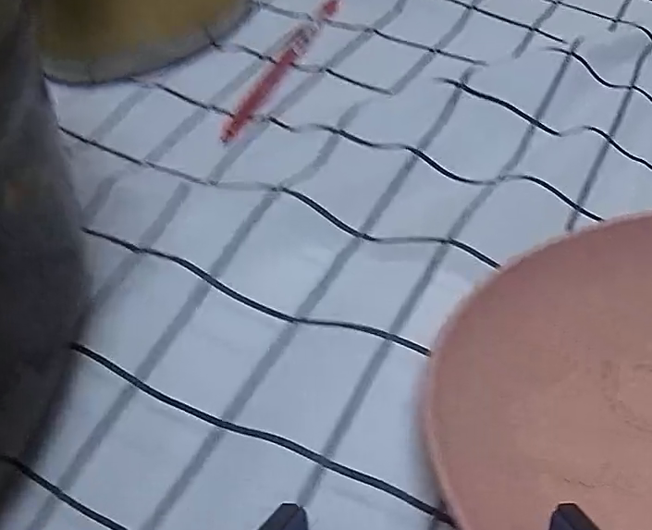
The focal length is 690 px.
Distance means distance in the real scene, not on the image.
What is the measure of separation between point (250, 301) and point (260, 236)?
0.103 ft

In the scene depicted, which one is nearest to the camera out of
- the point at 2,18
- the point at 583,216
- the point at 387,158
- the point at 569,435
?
the point at 2,18

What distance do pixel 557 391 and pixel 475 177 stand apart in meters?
0.108

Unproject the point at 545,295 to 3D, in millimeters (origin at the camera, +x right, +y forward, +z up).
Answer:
(72, 220, -9)

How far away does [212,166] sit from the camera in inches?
11.99

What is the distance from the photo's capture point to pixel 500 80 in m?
0.323

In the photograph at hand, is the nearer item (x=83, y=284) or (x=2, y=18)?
(x=2, y=18)

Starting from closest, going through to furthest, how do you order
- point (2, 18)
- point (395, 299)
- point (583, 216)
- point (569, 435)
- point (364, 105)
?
point (2, 18) < point (569, 435) < point (395, 299) < point (583, 216) < point (364, 105)

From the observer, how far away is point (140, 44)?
1.163 ft

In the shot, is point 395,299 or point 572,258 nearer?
point 572,258

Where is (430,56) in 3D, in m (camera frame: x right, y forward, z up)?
(0.052, 0.349, 0.110)

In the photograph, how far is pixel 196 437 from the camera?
217 mm

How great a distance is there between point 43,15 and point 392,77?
7.57 inches

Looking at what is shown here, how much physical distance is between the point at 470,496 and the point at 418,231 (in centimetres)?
11.8

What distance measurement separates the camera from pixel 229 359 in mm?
236

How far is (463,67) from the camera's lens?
13.34 inches

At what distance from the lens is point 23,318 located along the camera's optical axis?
0.187 meters

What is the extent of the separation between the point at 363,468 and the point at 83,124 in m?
0.233

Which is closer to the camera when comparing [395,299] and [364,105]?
[395,299]

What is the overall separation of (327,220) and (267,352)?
0.064m

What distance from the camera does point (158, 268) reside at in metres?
0.266

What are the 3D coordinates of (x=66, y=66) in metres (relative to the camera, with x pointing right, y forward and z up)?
(-0.147, 0.359, 0.113)

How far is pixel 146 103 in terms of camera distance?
343 mm
